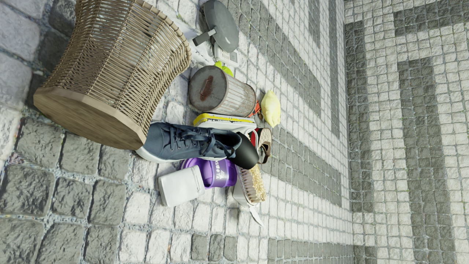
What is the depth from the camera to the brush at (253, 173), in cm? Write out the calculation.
Edges: (237, 132), (260, 201)
True size across the view ≈ 23.8 cm
Apparent size = √((260 - 237)² + (201 - 132)²) = 73 px
Focal length ≈ 340 px
Depth = focal length · true size / apparent size = 340 · 23.8 / 73 = 110.8 cm
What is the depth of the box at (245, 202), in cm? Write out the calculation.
Edges: (237, 175), (262, 226)
True size across the view ≈ 19.4 cm
Apparent size = √((262 - 237)² + (226 - 175)²) = 57 px
Depth = focal length · true size / apparent size = 340 · 19.4 / 57 = 115.7 cm
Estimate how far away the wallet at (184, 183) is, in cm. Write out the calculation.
Edges: (160, 194), (202, 180)
True size across the view ≈ 11.4 cm
Apparent size = √((202 - 160)² + (194 - 180)²) = 44 px
Depth = focal length · true size / apparent size = 340 · 11.4 / 44 = 88.1 cm
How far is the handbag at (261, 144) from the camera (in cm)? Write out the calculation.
Edges: (255, 128), (266, 162)
True size across the view ≈ 13.4 cm
Apparent size = √((266 - 255)² + (162 - 128)²) = 36 px
Depth = focal length · true size / apparent size = 340 · 13.4 / 36 = 126.6 cm
